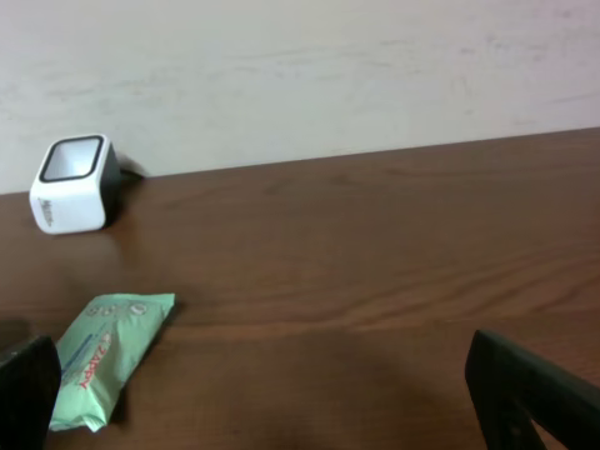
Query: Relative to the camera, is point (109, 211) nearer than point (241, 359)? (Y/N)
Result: N
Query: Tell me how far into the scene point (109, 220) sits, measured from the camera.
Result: 0.489 meters
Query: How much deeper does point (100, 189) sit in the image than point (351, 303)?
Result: 0.109 meters
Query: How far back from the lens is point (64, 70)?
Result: 0.506 meters
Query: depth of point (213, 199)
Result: 0.519 meters
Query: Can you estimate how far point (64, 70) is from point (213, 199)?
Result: 0.264 meters
